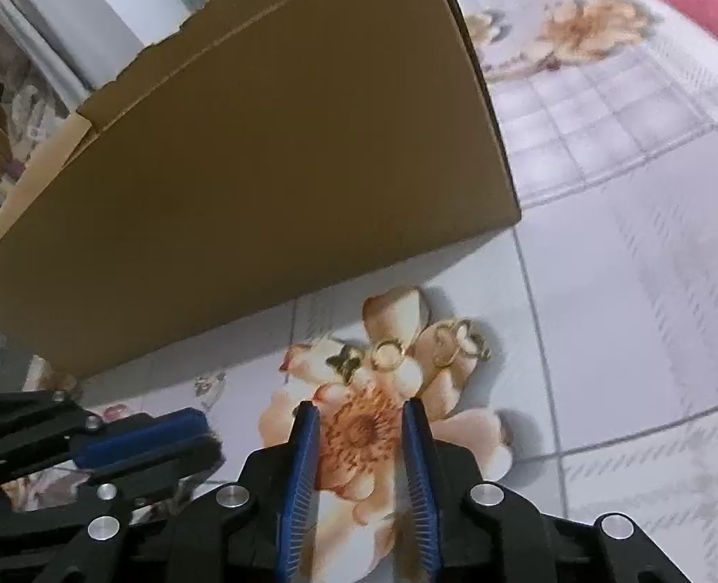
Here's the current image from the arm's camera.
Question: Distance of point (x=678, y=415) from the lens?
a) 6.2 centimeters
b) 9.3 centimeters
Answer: b

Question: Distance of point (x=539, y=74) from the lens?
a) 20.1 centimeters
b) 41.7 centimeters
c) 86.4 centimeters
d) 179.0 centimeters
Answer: a

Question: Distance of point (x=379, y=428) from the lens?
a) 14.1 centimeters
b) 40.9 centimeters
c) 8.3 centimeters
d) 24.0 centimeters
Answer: a

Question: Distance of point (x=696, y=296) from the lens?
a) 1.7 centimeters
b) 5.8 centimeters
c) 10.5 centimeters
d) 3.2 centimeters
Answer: c

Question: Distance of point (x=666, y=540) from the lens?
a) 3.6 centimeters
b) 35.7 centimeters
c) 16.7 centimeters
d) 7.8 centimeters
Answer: d

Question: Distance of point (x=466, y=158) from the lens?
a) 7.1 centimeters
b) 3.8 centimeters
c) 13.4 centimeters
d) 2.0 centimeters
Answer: c

